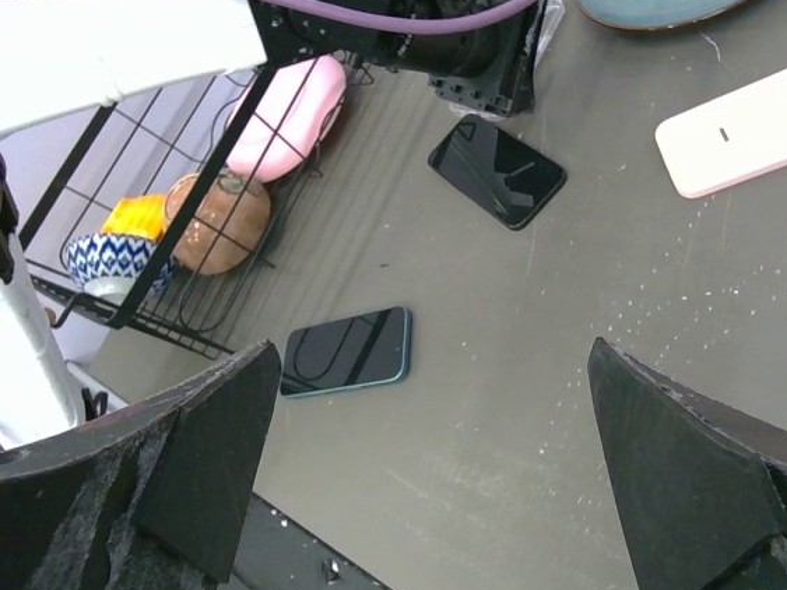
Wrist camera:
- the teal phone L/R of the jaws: Left
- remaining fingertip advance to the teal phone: 193mm
